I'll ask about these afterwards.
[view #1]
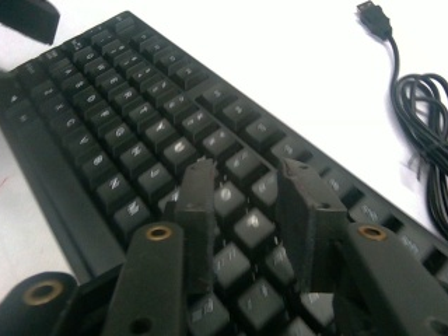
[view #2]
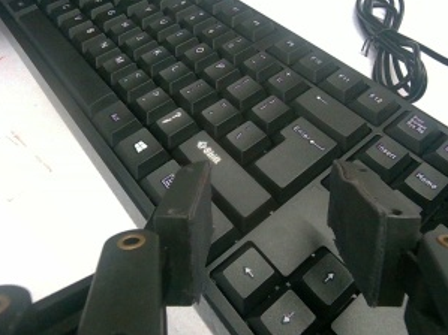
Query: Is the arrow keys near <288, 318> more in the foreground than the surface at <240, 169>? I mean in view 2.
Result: Yes
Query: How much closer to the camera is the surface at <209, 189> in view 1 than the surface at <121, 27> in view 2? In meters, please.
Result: 0.114 m
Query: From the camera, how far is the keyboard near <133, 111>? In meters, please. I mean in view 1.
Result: Around 0.178 m
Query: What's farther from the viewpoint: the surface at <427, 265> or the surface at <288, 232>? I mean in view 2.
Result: The surface at <288, 232>
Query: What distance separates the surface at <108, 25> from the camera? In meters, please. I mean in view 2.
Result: Around 0.203 m
